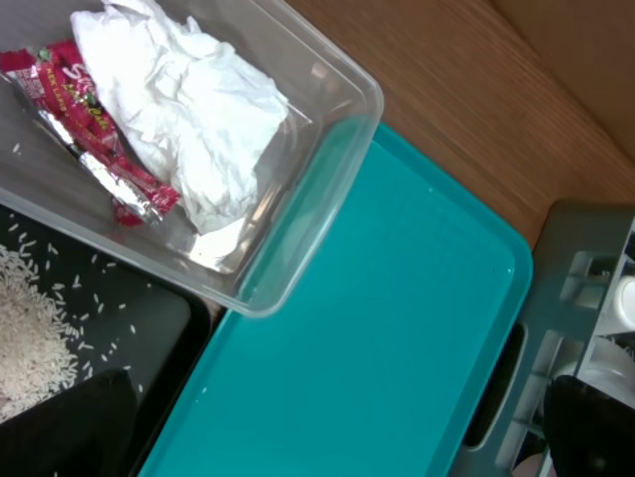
Along where the gripper points, the separation between its tips and the red snack wrapper is 0.220 m.
The arm's lateral step to align the jaws with the red snack wrapper is 0.188 m to the left.
In the wrist camera frame, the gripper points at the red snack wrapper by going up.
